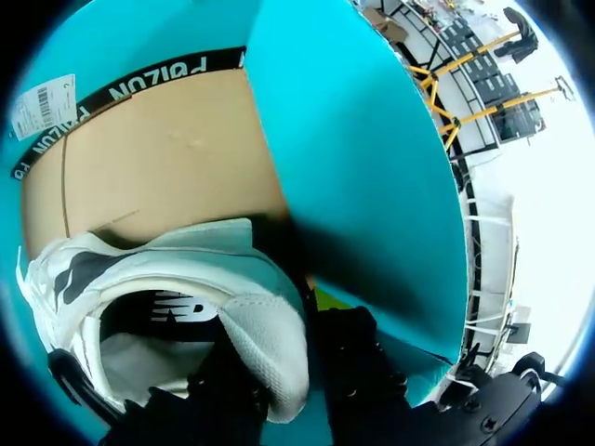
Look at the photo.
the depth at the point at (x=231, y=135)? Answer in cm. Roughly is fine.
Answer:
~17 centimetres
Quick one: depth of the point at (x=382, y=175)? Answer in cm. Roughly is fine.
Answer:
~8 centimetres
What's the camera depth reading for the point at (x=315, y=137)? Answer in cm. Roughly is fine.
Answer:
~11 centimetres
what depth is the point at (x=398, y=161) at
Answer in cm. Roughly is fine.
Answer:
~7 centimetres
How much is the distance from the point at (x=231, y=135) to the point at (x=315, y=137)? Answer in cm. Roughly is fine.
Answer:
~10 centimetres
Please verify whether the lens is less than 40 centimetres from the point at (x=204, y=152). True or false?
Answer:
true
Depth reading at the point at (x=367, y=219)? Answer in cm. Roughly is fine.
Answer:
~9 centimetres
